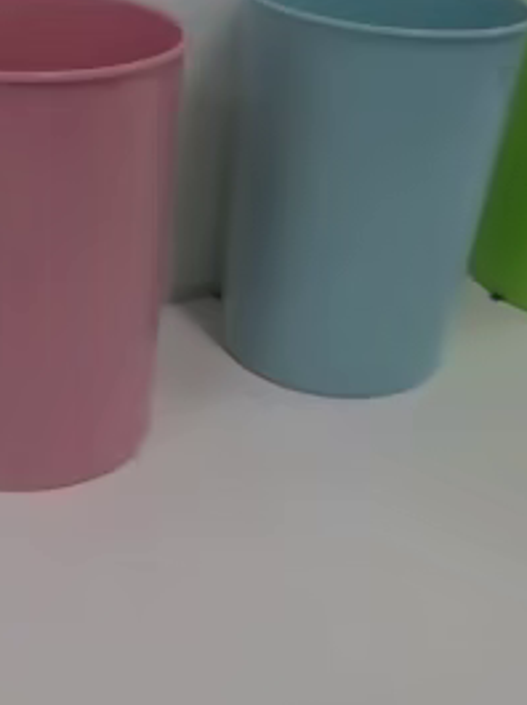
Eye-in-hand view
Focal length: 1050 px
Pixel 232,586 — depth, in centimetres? roughly 49.6 cm
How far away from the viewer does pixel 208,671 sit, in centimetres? roughly 44.4 cm
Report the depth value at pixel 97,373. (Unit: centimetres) roughly 53.0 cm
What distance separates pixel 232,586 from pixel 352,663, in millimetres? roughly 71 mm
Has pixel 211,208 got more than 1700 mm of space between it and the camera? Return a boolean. false
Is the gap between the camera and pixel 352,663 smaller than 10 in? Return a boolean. false
